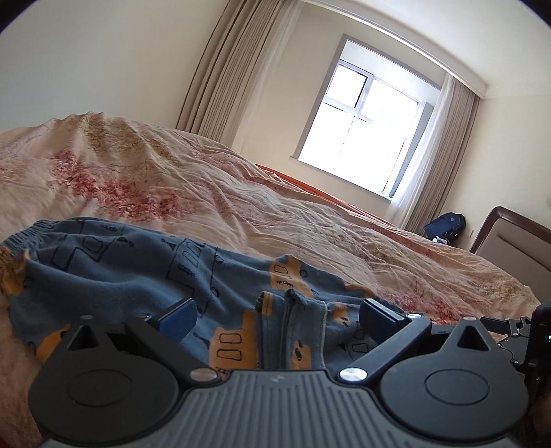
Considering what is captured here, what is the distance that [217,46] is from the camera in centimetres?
209.3

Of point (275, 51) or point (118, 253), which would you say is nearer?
point (118, 253)

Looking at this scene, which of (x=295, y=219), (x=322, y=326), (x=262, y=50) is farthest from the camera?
(x=262, y=50)

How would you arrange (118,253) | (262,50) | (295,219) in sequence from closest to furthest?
(118,253), (295,219), (262,50)

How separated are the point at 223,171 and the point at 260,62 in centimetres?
234.1

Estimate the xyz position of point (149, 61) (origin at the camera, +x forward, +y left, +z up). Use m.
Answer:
(1.429, 0.986, 1.364)

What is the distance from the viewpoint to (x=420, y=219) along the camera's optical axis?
103.85 inches

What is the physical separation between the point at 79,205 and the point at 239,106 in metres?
2.49

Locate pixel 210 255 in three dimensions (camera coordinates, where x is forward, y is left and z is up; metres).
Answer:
(0.226, 0.061, -0.014)

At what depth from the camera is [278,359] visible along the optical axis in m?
0.15

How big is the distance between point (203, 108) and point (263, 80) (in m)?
0.70

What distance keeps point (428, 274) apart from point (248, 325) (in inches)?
18.00

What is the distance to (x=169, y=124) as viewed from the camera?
7.431 feet

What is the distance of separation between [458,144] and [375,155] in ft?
3.96

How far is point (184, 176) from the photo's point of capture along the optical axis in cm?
39.9

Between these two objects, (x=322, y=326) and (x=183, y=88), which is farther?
(x=183, y=88)

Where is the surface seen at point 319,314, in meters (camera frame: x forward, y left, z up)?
(0.192, -0.032, -0.059)

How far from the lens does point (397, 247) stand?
1.870 feet

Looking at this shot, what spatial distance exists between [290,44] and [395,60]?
121.1 cm

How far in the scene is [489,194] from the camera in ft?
5.91

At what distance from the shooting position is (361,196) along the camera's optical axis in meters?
2.78

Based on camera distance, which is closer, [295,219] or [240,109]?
[295,219]

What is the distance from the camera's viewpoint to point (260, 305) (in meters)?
0.19
